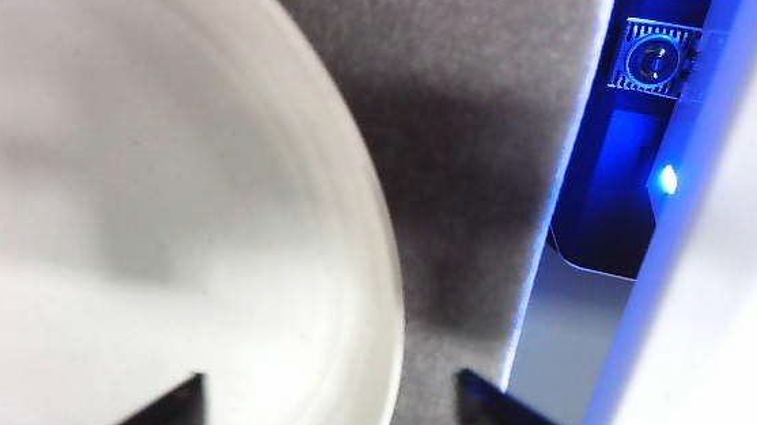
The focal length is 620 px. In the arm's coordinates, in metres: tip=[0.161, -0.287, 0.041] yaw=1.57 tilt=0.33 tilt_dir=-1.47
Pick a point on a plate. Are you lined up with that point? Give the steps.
Plate: at (91, 211)
Spot straight below the gripper: (358, 346)
Error right in the image ≈ -0.074 m
Error up in the image ≈ 0.027 m
Image right, in the arm's axes = (cos(yaw), sin(yaw)) = (cos(1.57), sin(1.57)) = (0.001, 1.000)
Image up, in the arm's axes = (-sin(yaw), cos(yaw)) = (-1.000, 0.001)
Move = error right * image right + error up * image up = -0.074 * (0.001, 1.000) + 0.027 * (-1.000, 0.001) = (-0.027, -0.074) m
Target = tip + move = (0.161, -0.287) + (-0.027, -0.074) = (0.134, -0.361) m
Length of the move = sqrt((-0.027)^2 + (-0.074)^2) = 0.079 m
Lined up (within 0.02 m)? 0.079 >= 0.02, so no
